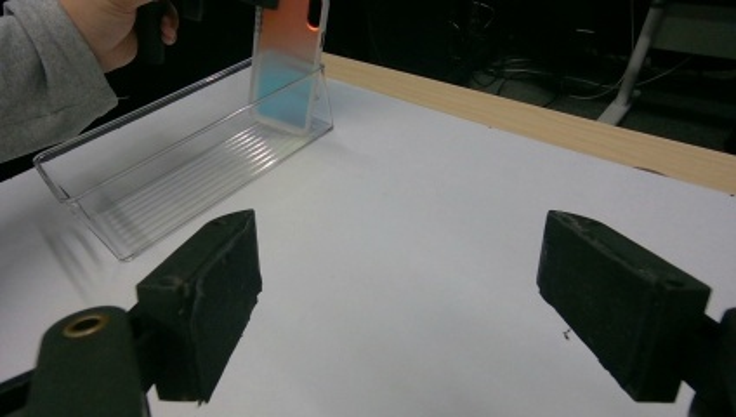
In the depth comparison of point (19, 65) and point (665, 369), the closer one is point (665, 369).
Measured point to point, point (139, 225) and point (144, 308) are thirty-three centimetres apart.
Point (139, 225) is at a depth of thirty-five centimetres.
